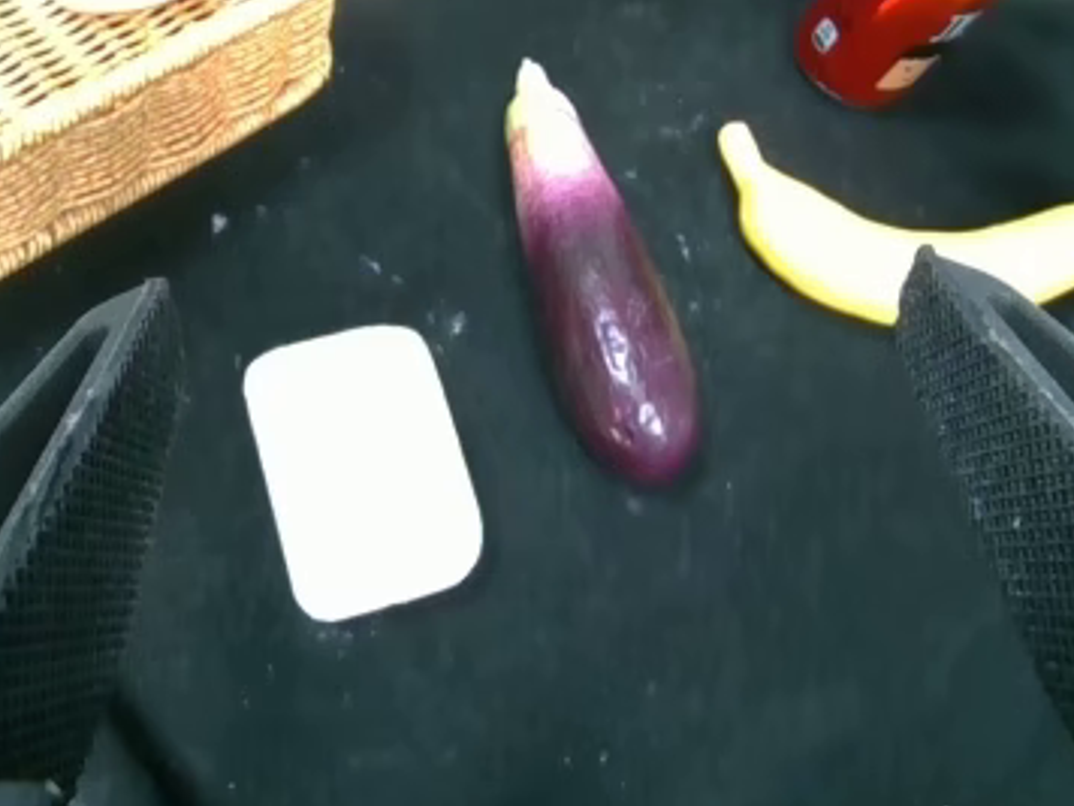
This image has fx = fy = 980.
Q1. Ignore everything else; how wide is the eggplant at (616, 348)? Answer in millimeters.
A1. 40 mm.

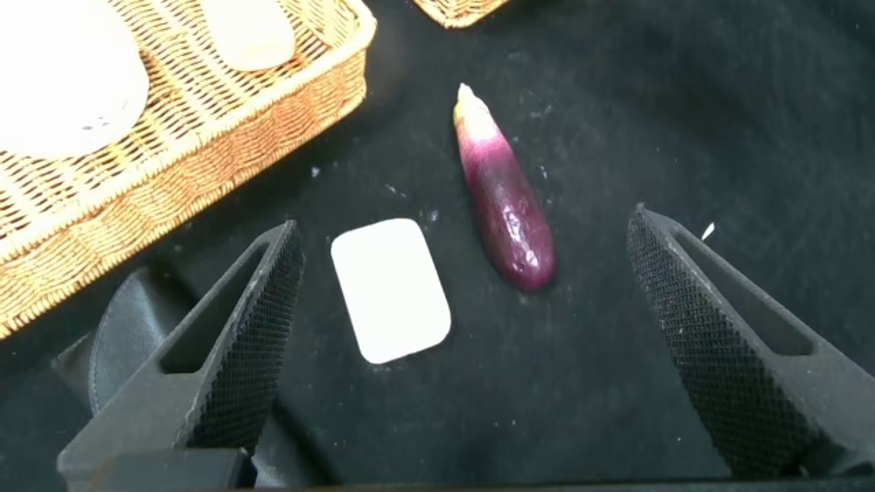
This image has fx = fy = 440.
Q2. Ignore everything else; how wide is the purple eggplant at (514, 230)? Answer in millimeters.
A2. 38 mm.

